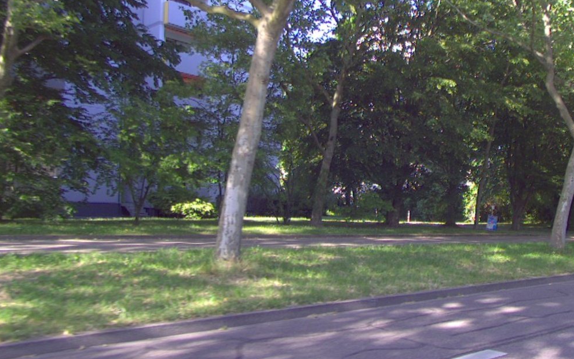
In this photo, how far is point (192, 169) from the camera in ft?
63.2

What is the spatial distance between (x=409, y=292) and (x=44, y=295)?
593 cm

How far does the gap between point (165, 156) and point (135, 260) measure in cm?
930

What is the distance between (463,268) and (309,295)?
5.15m

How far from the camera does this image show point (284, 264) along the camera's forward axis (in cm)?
1140

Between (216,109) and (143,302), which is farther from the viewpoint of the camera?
(216,109)

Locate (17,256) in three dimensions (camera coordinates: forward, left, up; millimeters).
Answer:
(10201, 4725, -1310)

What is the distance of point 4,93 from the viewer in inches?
684

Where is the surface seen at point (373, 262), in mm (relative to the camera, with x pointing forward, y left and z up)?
(12540, -1919, -1751)

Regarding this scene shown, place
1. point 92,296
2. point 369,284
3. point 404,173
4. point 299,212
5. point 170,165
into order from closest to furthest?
point 92,296
point 369,284
point 170,165
point 404,173
point 299,212

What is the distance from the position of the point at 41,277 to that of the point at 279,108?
12.9 meters

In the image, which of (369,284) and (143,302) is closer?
(143,302)

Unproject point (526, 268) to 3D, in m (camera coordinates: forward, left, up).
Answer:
(13.51, -5.73, -2.06)

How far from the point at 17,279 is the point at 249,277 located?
3.65 m

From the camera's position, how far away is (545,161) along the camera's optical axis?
3521 centimetres

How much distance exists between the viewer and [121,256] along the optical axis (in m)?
11.1

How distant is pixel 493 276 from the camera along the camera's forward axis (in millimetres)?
12094

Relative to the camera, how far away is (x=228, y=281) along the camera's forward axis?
31.4 feet

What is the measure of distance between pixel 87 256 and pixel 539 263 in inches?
430

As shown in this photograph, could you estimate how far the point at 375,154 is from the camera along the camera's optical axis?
27.8 m

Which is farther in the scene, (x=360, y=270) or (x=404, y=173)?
(x=404, y=173)

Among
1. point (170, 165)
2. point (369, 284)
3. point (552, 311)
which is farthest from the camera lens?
point (170, 165)

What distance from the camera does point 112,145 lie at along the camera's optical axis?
20539mm
